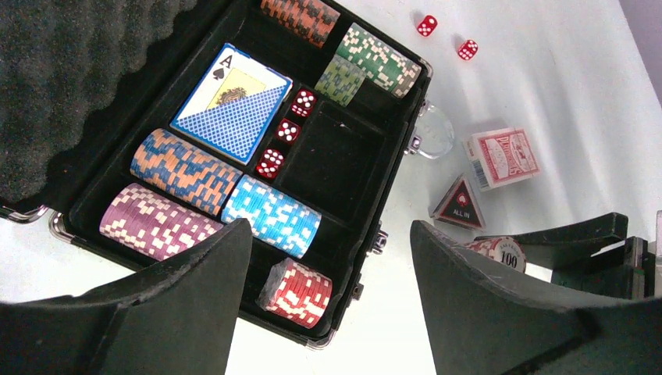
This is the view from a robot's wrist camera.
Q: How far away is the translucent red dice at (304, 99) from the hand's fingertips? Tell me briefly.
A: The translucent red dice at (304, 99) sits 183 mm from the gripper's fingertips.
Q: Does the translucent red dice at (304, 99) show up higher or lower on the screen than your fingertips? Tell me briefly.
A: In the picture, the translucent red dice at (304, 99) appears higher than the fingertips.
